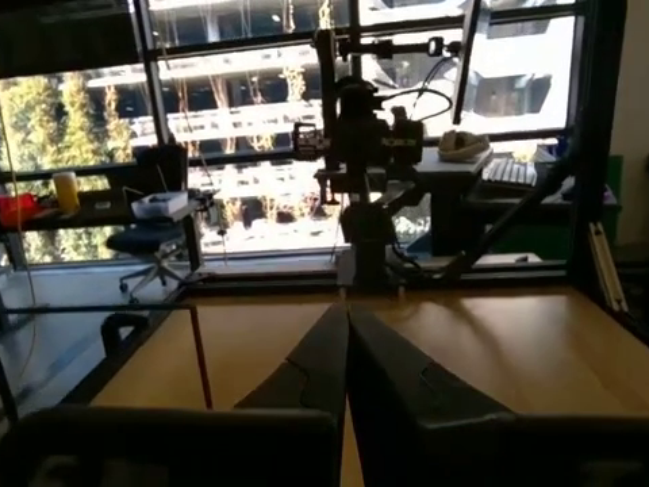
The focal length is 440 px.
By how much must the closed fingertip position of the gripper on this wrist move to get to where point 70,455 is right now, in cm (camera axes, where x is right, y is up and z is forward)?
(-2.6, 0.3, -7.5)

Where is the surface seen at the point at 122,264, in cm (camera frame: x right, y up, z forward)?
(-168.1, -17.5, 354.3)

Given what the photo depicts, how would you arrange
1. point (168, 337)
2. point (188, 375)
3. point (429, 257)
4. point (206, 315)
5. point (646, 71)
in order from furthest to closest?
point (646, 71) > point (429, 257) > point (206, 315) > point (168, 337) > point (188, 375)

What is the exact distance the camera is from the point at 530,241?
1161 mm

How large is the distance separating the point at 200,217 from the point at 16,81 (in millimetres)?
2154

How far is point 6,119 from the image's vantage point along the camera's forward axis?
11.012 feet

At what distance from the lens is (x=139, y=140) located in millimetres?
3359

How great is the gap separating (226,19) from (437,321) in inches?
123.34

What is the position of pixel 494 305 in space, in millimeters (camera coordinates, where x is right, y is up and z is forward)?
(278, -101, 732)

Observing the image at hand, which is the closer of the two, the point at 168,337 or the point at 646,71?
the point at 168,337

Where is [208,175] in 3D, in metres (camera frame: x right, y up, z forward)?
(-0.910, 0.535, 3.398)

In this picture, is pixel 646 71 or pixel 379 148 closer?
pixel 379 148

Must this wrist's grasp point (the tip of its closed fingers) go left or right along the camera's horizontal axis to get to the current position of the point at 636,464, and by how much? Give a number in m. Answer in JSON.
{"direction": "right", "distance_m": 0.021}

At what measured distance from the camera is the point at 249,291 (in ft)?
2.761

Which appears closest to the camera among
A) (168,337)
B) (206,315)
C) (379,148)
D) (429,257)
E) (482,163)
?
(379,148)

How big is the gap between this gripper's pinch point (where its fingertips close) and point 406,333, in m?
0.574

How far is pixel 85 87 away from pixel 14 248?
146.4 cm

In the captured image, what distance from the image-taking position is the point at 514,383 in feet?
1.738

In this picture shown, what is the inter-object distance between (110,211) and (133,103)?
1.677 metres

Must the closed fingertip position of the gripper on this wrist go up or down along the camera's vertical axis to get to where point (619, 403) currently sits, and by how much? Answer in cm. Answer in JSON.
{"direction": "down", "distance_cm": 15.4}

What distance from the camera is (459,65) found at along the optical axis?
1248 millimetres

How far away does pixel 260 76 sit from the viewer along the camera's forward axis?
322.2 centimetres

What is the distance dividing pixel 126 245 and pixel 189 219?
0.865 metres

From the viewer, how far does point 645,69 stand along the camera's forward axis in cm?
291.0

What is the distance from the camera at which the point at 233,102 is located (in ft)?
10.745

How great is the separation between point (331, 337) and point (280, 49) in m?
3.414

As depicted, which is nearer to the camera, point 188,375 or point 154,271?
point 188,375
